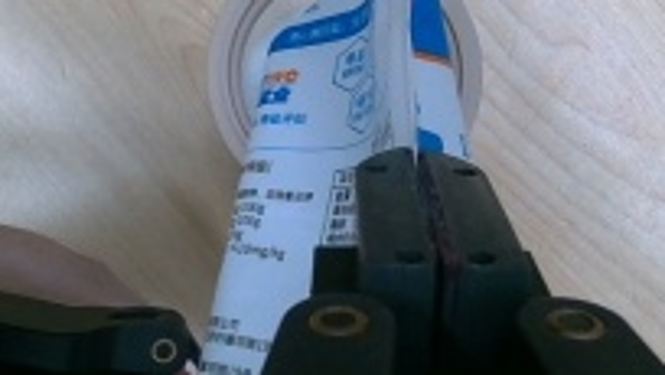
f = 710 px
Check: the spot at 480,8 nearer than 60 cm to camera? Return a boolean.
true
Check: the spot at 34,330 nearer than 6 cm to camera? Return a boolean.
false
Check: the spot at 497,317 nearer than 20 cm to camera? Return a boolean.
true
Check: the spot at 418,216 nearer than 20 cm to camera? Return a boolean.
true
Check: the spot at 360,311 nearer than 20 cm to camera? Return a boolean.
true
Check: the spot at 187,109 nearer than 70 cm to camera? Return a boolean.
true
